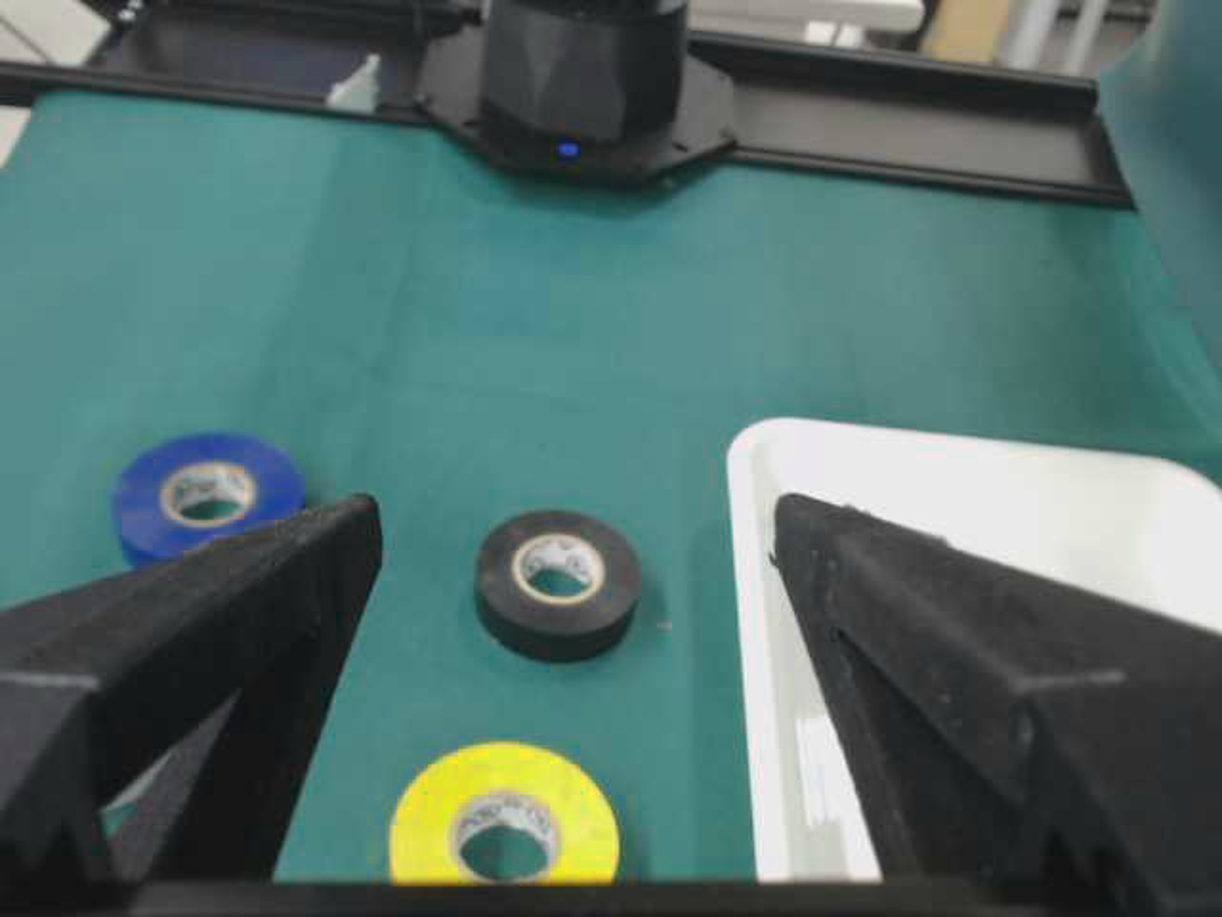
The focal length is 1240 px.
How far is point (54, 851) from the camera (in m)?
0.08
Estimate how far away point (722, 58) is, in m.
0.87
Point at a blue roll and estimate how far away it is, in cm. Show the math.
Position in the image: (201, 488)
Opposite edges: (114, 519), (287, 458)
Size in pixels = √((287 - 114)² + (519 - 458)²) = 183 px
Actual size ≈ 7.1 cm
Distance = focal length · actual size / size in pixels = 1240 · 7.1 / 183 = 48.1 cm
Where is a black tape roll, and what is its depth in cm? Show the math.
Position in the image: (558, 629)
Opposite edges: (478, 585), (640, 585)
Size in pixels = 640 - 478 = 162 px
Actual size ≈ 6.3 cm
Distance = focal length · actual size / size in pixels = 1240 · 6.3 / 162 = 48.2 cm
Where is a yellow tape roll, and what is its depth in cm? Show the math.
Position in the image: (524, 788)
Opposite edges: (396, 812), (611, 812)
Size in pixels = 611 - 396 = 215 px
Actual size ≈ 7.0 cm
Distance = focal length · actual size / size in pixels = 1240 · 7.0 / 215 = 40.4 cm
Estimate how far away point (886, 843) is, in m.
0.12
